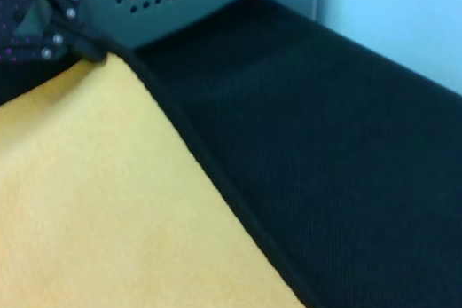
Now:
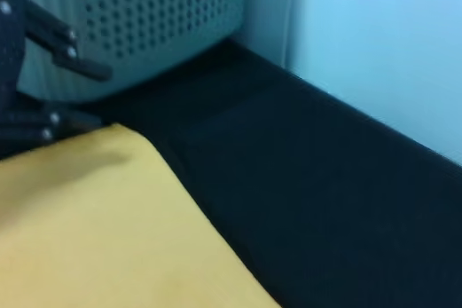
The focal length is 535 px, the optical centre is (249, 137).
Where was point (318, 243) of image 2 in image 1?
[351, 212]
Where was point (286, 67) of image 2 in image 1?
[317, 20]
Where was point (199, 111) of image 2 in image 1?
[221, 70]
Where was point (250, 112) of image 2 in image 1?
[277, 70]
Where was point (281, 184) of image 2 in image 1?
[310, 147]
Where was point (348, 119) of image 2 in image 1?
[385, 75]
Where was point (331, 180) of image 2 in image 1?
[365, 142]
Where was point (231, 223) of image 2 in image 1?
[255, 190]
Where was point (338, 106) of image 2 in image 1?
[374, 60]
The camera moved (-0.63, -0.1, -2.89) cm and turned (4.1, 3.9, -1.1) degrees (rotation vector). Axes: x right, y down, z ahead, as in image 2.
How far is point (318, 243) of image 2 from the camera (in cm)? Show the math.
Same point in image 1: (351, 212)
Lens distortion: small
Without the rotation = (351, 212) rotated by (-4.1, -3.9, 1.1) degrees = (313, 252)
Parallax in y = 252 - 243 = 9 px, too small to triangulate
Estimated depth ≈ 31.3 cm
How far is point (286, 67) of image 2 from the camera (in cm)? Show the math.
Same point in image 1: (317, 20)
Lens distortion: small
Without the rotation = (317, 20) rotated by (-4.1, -3.9, 1.1) degrees = (281, 61)
Parallax in y = 61 - 67 = -6 px, too small to triangulate
Estimated depth ≈ 53.5 cm
